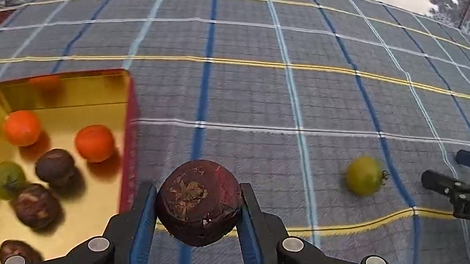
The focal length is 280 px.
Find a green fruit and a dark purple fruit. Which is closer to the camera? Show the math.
Green fruit: pixel (7, 175), depth ≈ 20.4 cm
Dark purple fruit: pixel (198, 202), depth ≈ 10.3 cm
Compare the depths: 10.3 < 20.4
Answer: dark purple fruit
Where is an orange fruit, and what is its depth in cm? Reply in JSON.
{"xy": [94, 142], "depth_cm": 23.6}
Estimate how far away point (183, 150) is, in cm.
26.5
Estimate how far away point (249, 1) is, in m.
0.494
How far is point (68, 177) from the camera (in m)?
0.238
